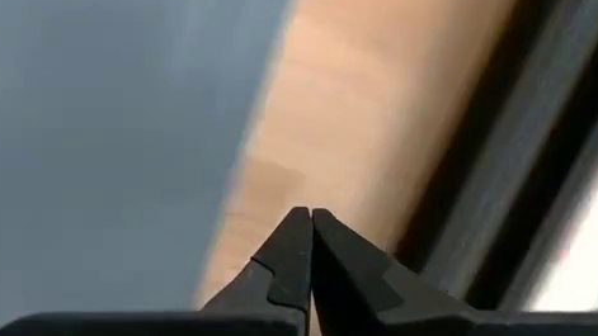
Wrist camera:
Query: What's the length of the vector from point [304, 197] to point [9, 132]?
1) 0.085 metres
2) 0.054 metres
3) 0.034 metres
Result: 1
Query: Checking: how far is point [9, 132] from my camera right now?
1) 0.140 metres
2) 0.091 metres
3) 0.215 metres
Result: 2
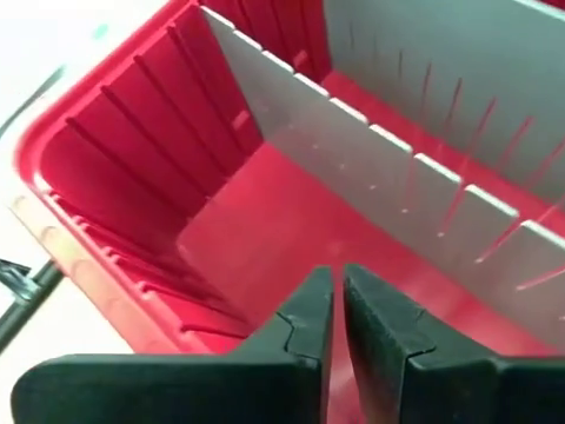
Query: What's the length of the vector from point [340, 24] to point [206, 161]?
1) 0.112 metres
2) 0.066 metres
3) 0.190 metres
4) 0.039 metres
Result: 3
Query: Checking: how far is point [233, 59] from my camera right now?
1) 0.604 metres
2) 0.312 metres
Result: 2
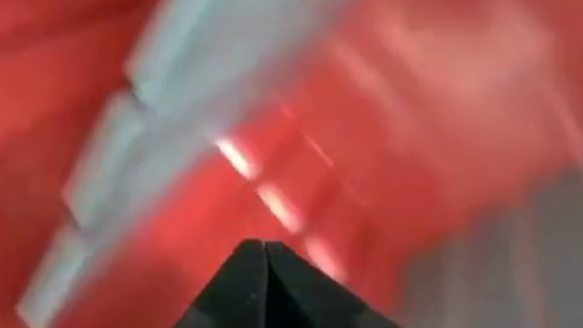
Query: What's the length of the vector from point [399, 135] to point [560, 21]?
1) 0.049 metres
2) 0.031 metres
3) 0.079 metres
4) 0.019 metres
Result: 3
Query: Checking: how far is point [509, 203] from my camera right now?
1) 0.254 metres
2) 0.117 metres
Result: 1
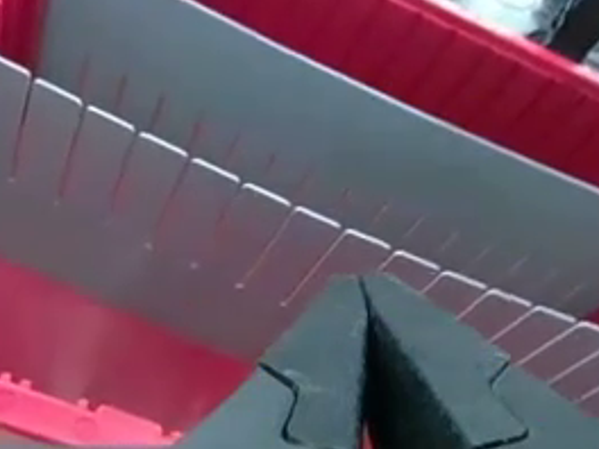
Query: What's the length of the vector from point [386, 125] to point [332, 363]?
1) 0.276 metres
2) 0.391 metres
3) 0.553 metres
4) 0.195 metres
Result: 2
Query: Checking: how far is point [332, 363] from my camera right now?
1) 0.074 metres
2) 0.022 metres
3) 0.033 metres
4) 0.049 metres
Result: 1
